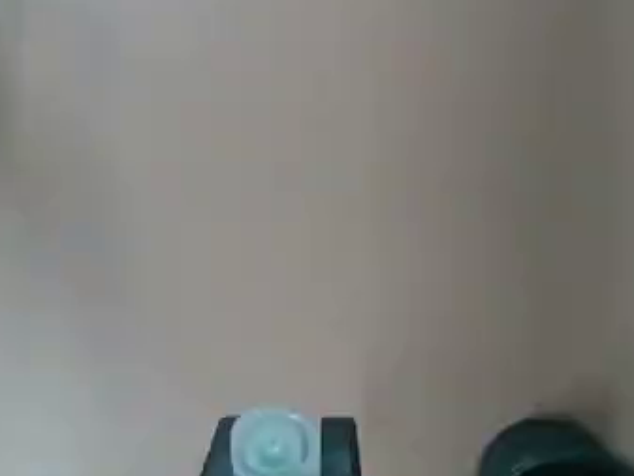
* **the point at (569, 367) z-depth:** 41.6 cm
* **dist the point at (294, 12) to the point at (286, 95):** 5.6 cm
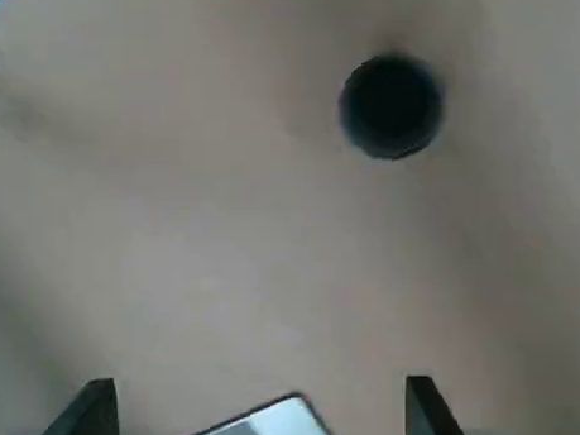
* **the pen holder near (392, 106) z-depth:** 49.5 cm
* **dist the point at (134, 422) to the pen holder near (392, 106):** 58.0 cm
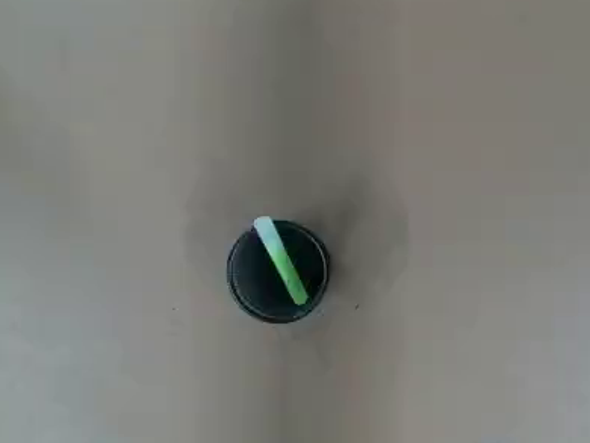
* **the black pen holder near (256, 285) z-depth:** 52.1 cm
* **dist the point at (415, 295) to the black pen holder near (256, 285):** 16.9 cm
